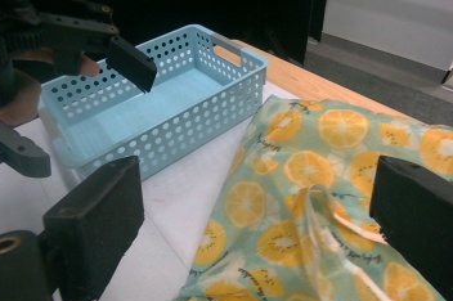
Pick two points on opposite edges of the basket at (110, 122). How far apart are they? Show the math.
Real size: about 29.5 cm
Edge pixels: (53, 148), (266, 61)
Size in pixels = sqrt((266 - 53)^2 + (148 - 61)^2) = 230 px
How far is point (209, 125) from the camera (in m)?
0.393
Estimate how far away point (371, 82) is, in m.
1.529
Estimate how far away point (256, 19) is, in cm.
147.7
